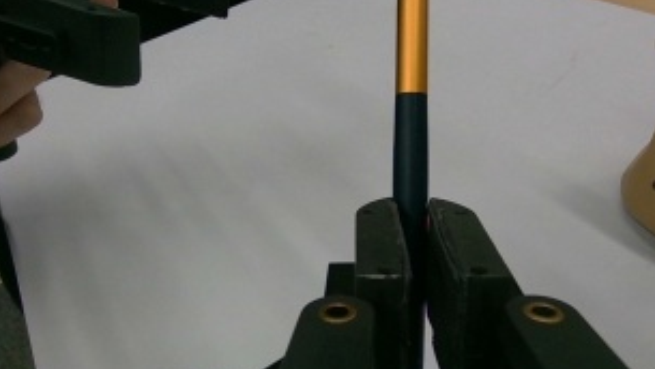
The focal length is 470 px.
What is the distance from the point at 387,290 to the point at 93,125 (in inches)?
16.00

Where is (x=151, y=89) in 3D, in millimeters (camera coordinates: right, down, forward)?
(-159, -86, 447)

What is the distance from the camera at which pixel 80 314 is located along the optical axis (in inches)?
10.39

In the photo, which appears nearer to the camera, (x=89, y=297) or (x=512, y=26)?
(x=89, y=297)

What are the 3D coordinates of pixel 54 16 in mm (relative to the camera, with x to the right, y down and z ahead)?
(-84, -52, 156)

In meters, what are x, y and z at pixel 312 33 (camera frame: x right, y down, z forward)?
(-0.013, -0.148, 0.470)

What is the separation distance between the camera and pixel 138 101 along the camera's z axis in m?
0.433

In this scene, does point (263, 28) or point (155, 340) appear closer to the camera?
point (155, 340)

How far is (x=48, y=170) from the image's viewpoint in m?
0.378

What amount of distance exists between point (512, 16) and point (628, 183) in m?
0.246

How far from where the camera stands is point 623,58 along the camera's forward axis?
336mm

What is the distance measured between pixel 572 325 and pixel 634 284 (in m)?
0.183

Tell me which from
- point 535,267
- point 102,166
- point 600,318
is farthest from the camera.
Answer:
point 102,166

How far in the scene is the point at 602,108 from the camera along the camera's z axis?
11.82 inches

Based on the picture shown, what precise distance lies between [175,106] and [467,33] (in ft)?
0.858

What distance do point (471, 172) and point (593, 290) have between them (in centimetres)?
10.1

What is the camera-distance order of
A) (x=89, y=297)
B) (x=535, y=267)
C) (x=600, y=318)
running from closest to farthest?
1. (x=600, y=318)
2. (x=535, y=267)
3. (x=89, y=297)

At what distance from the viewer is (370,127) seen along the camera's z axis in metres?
0.337

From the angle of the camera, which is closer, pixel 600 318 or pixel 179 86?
pixel 600 318

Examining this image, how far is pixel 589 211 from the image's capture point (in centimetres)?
24.1

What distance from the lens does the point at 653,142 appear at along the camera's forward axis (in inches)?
8.05

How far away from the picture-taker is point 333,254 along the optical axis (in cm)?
25.7

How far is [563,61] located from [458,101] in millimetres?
94
